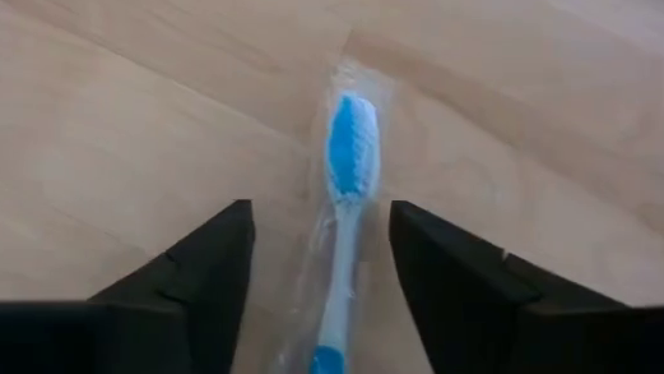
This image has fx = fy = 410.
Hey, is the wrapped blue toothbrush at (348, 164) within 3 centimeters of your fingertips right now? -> yes
